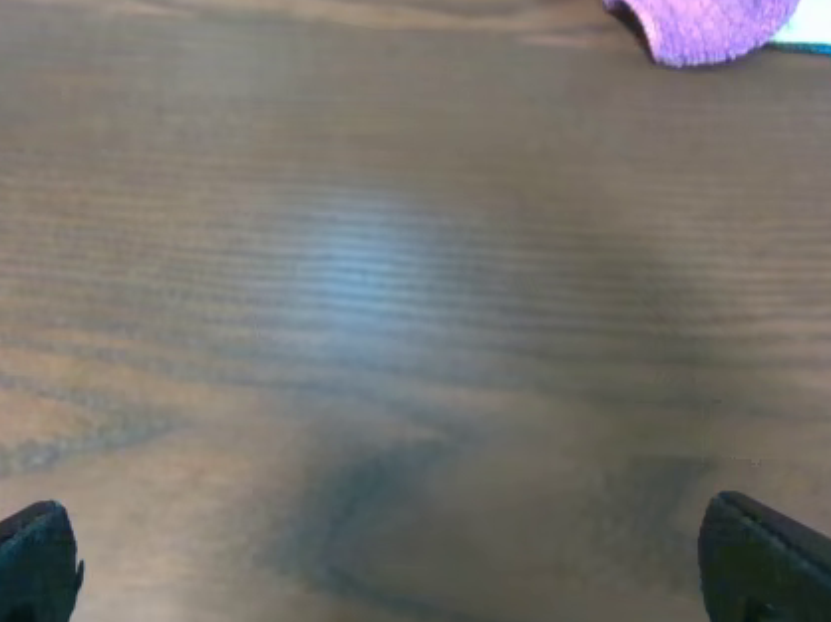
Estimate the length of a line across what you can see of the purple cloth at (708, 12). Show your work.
True size ≈ 6.6 cm
Endpoints: (633, 12), (792, 12)
Size in the image = 792 - 633 = 159 px
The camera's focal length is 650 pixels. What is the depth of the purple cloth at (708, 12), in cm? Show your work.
Distance = focal length × true size / size in the image = 650 × 6.6 / 159 = 27.0 cm
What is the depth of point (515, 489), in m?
0.187
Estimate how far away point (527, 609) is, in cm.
17.1
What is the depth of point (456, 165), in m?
0.243
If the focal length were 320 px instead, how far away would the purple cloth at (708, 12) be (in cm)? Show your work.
Distance = focal length × true size / size in the image = 320 × 6.6 / 159 = 13.3 cm
